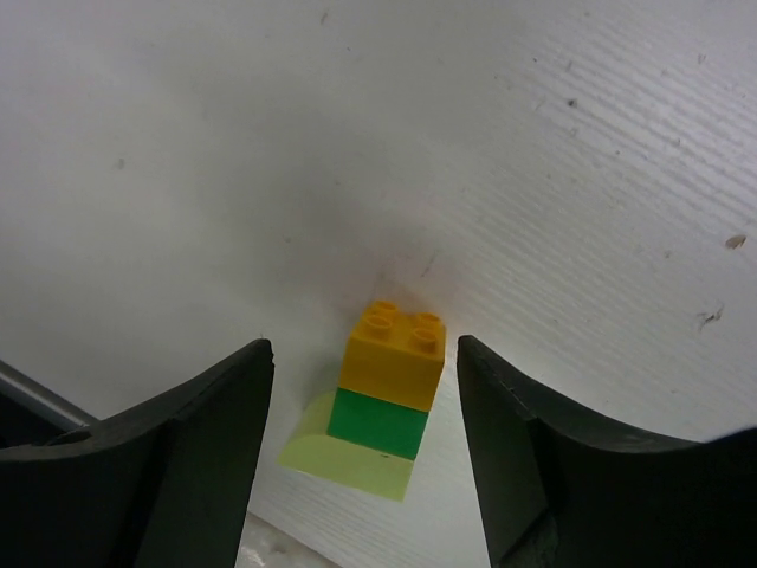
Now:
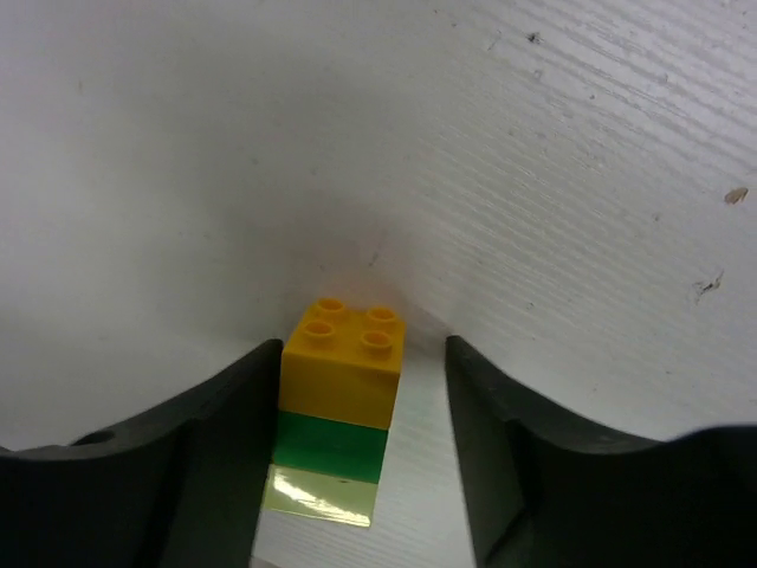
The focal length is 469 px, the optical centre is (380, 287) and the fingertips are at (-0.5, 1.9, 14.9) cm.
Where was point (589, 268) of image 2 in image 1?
[608, 293]
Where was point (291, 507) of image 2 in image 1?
[334, 476]
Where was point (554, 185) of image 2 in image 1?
[581, 221]
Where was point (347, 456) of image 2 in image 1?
[390, 433]
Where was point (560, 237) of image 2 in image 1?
[584, 265]
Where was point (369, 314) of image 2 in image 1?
[419, 316]
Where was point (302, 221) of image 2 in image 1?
[370, 235]
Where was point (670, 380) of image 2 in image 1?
[674, 399]
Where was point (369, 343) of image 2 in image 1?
[419, 336]
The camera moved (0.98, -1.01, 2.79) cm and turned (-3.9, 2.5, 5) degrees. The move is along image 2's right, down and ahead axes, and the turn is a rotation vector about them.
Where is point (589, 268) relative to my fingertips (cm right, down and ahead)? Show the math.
In image 1: (608, 293)
Lens distortion: small
Without the rotation = (608, 293) rotated by (3.9, -2.5, -5) degrees = (582, 243)
Shift in y = 243 − 268 = -25 px
Pixels from centre = 243 − 287 = -44 px
Depth = (focal length × move down − pixels from centre × move ahead) ÷ shift = (469 × (-1.01) − (-44) × 2.79) ÷ (-25) = (-473.69 − (-122.76)) ÷ (-25) = -350.93 ÷ (-25) = 14.0 cm
Right of the camera = (x − centre x) × depth ÷ focal length = (589 − 380) × 14.0 ÷ 469 = 6.2 cm
Down from the camera = (y − centre y) × depth ÷ focal length = (268 − 287) × 14.0 ÷ 469 = -0.6 cm
Offset = (right, down, depth) − fingertips = (6.2, -0.6, 14.0) − (-0.5, 1.9, 14.9) = (6.7, -2.5, -0.9) cm
Would the fingertips close on that exact spot? no
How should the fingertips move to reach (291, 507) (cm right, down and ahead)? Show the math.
In image 1: (334, 476)
Lens distortion: small
Without the rotation = (334, 476) rotated by (3.9, -2.5, -5) degrees = (330, 445)
Shift in y = 445 − 507 = -62 px
Pixels from centre = 445 − 287 = 158 px
Depth = (focal length × move down − pixels from centre × move ahead) ÷ shift = (469 × (-1.01) − 158 × 2.79) ÷ (-62) = (-473.69 − 440.82) ÷ (-62) = -914.51 ÷ (-62) = 14.8 cm
Right of the camera = (x − centre x) × depth ÷ focal length = (291 − 380) × 14.8 ÷ 469 = -2.8 cm
Down from the camera = (y − centre y) × depth ÷ focal length = (507 − 287) × 14.8 ÷ 469 = 6.9 cm
Offset = (right, down, depth) − fingertips = (-2.8, 6.9, 14.8) − (-0.5, 1.9, 14.9) = (-2.3, 5.0, -0.1) cm
Would the fingertips close on that exact spot? no
